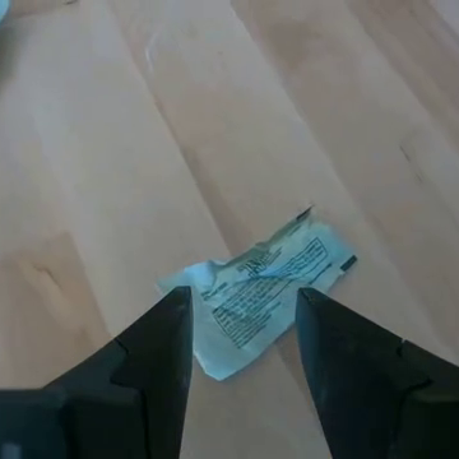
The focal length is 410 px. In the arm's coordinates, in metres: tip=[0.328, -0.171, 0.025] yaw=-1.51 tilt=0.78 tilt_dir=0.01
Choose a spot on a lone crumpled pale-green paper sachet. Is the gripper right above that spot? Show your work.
Lone crumpled pale-green paper sachet: pixel (259, 287)
Spot straight below the gripper: (240, 317)
Gap right in the image ≈ 0.006 m
Gap up in the image ≈ 0.009 m
Image right, in the arm's axes = (cos(yaw), sin(yaw)) = (cos(-1.51), sin(-1.51)) = (0.061, -0.998)
Image up, in the arm's axes = (-sin(yaw), cos(yaw)) = (0.998, 0.061)
Move = gap right × image right + gap up × image up = 0.006 × (0.061, -0.998) + 0.009 × (0.998, 0.061) = (0.009, -0.005) m
Goal = tip + move = (0.328, -0.171) + (0.009, -0.005) = (0.337, -0.176) m
Length of the move = √(0.009² + (-0.005)²) = 0.010 m
Lined up (within 0.02 m)? 0.010 < 0.02, so yes
